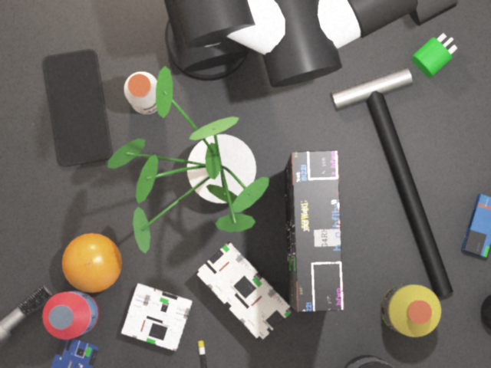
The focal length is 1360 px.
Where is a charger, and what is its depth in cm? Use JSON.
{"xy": [433, 56], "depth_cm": 183.9}
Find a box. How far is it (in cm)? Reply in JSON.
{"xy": [156, 317], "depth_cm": 183.5}
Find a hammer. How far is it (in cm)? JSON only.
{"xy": [398, 164], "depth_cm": 185.0}
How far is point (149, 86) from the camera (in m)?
1.749
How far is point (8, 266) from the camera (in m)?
1.866
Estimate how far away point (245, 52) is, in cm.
177.1
